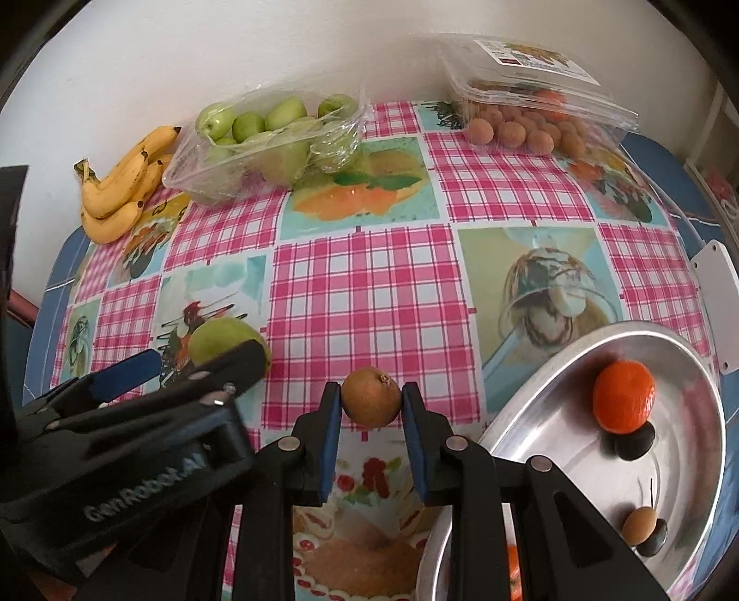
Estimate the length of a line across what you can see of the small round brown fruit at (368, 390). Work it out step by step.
Real span ≈ 2.7 cm
Edges: (359, 368), (383, 427)
Span in pixels = sqrt((383 - 359)^2 + (427 - 368)^2) = 64 px
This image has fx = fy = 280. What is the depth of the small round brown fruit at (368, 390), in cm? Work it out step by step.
Distance = focal length * real span / span in pixels = 280 * 2.7 / 64 = 11.8 cm
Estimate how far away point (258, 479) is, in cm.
6.3
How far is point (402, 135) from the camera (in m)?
0.229
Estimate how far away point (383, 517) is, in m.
0.123
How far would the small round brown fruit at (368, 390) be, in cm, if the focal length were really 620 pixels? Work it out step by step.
Distance = focal length * real span / span in pixels = 620 * 2.7 / 64 = 26.2 cm
